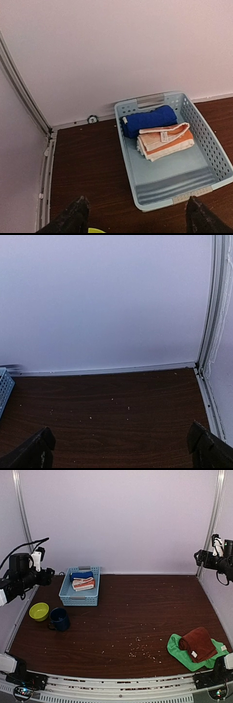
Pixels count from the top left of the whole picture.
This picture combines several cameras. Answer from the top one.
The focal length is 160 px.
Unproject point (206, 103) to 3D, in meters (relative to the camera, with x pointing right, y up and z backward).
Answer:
(0.314, 0.047, -0.511)

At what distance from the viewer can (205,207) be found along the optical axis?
0.222 ft

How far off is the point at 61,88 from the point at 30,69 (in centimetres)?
11.1

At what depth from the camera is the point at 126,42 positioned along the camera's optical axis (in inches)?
15.79

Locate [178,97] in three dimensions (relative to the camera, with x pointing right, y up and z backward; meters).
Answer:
(0.178, 0.057, -0.451)

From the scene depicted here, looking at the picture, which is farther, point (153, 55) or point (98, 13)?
point (153, 55)

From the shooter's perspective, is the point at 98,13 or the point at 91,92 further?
the point at 91,92

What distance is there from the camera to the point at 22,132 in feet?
1.44

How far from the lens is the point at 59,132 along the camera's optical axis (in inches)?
21.05

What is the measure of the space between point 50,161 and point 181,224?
0.40 metres

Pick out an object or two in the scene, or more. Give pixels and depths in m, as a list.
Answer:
- white-and-orange striped cloth [165,142]: 0.365 m
- blue cloth [148,120]: 0.423 m

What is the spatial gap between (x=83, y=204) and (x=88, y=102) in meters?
0.45

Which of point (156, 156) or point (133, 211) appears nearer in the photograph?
point (133, 211)

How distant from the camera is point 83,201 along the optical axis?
0.09m

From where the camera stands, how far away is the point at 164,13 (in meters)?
0.35

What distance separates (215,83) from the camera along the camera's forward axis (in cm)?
50.0

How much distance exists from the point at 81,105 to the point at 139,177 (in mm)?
291

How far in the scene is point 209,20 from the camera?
35.4 cm
